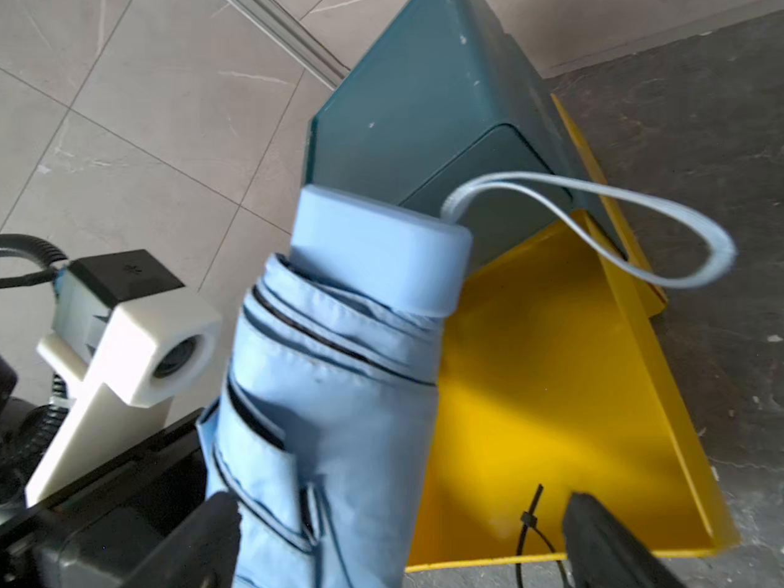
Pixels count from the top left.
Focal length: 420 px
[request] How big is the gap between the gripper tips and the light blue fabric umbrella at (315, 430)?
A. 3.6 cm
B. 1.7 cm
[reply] A
